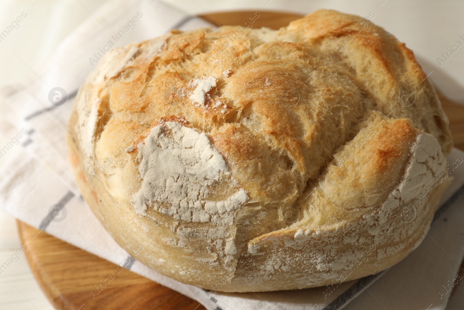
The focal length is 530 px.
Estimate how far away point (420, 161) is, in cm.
30.4
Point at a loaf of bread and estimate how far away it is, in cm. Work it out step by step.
Location: (262, 152)
Edges: (70, 152), (449, 152)
Apparent size = 449 − 70 = 379 px
Physical size ≈ 22.0 cm
Depth = focal length × physical size ÷ apparent size = 530 × 22.0 ÷ 379 = 30.8 cm
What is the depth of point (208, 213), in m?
0.295
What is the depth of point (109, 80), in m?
0.339
